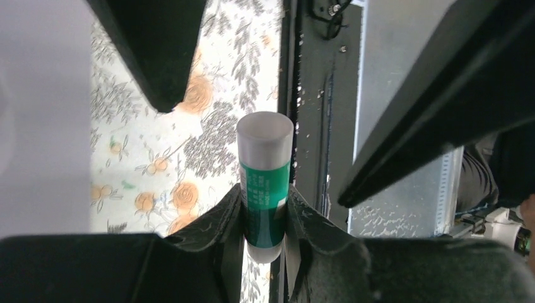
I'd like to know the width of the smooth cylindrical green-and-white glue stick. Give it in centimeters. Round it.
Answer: 2cm
